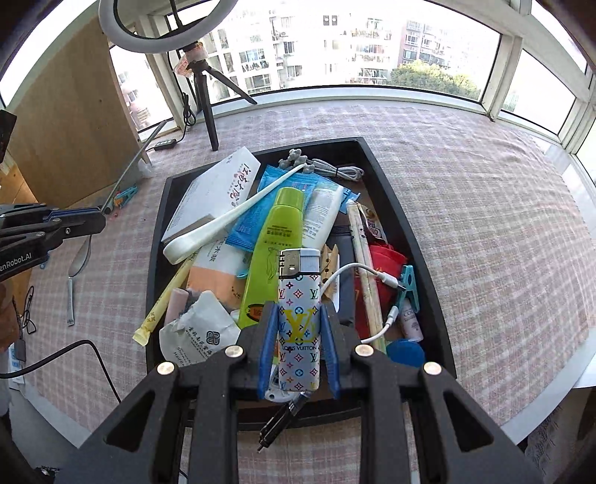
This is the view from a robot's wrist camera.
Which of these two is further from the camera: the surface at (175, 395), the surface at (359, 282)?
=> surface at (359, 282)
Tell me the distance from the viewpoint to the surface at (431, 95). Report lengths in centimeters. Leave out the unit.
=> 44.8
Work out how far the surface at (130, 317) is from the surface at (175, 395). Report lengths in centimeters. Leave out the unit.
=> 30.1
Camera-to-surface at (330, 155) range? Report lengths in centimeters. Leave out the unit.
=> 33.1
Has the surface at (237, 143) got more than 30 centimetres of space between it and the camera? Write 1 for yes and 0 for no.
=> 1
